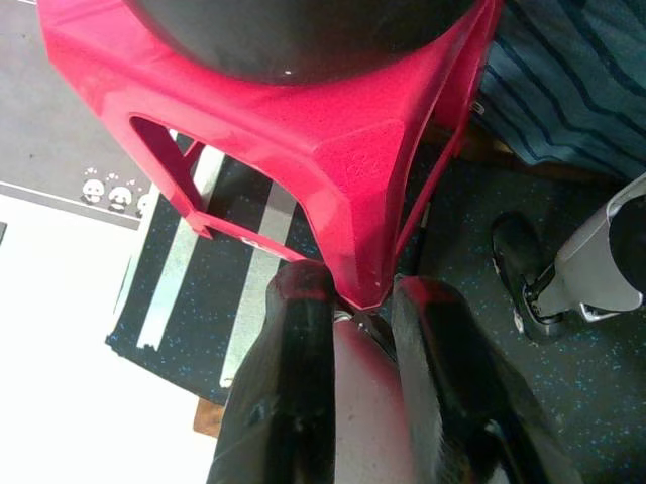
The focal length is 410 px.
**Looking at this photo, is point 200,310 or the red plastic stool at pixel 303,130 farther from where the picture was taken?**
point 200,310

**how much behind point 359,192 is point 26,109
Give it in inches. Leave out the unit.**
18.6

**Pick the farther one: point 125,209 or point 127,130.**
point 125,209

**Tell me the distance from the viewpoint to point 430,237. Give it in inches. Leave out the unit.**
26.7

**How much distance separates the camera from point 304,102? Give it in inches. Leave out the unit.**
9.2

